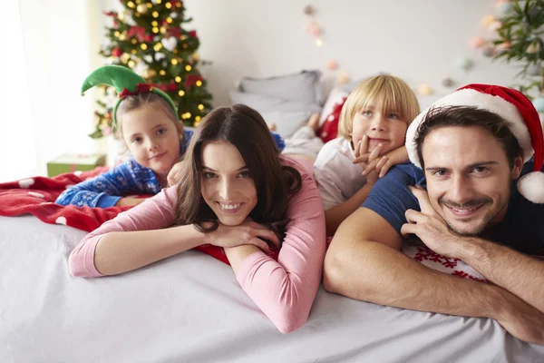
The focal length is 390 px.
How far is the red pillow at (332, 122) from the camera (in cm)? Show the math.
Endpoints: (346, 97), (319, 137)
Real size ≈ 36.3 cm
Apparent size = √((346 − 319)² + (137 − 97)²) = 48 px
Depth = focal length × real size / apparent size = 390 × 36.3 / 48 = 294.9 cm
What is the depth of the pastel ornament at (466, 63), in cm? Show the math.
Endpoints: (458, 64), (474, 64)
Real size ≈ 13.7 cm
Apparent size = 474 − 458 = 16 px
Depth = focal length × real size / apparent size = 390 × 13.7 / 16 = 333.9 cm
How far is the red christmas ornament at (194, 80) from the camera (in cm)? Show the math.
Endpoints: (184, 81), (202, 81)
Real size ≈ 14.8 cm
Apparent size = 202 − 184 = 18 px
Depth = focal length × real size / apparent size = 390 × 14.8 / 18 = 320.7 cm
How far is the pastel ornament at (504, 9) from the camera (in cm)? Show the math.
Endpoints: (502, 0), (502, 17)
Real size ≈ 12.8 cm
Apparent size = 17 − 0 = 17 px
Depth = focal length × real size / apparent size = 390 × 12.8 / 17 = 293.6 cm
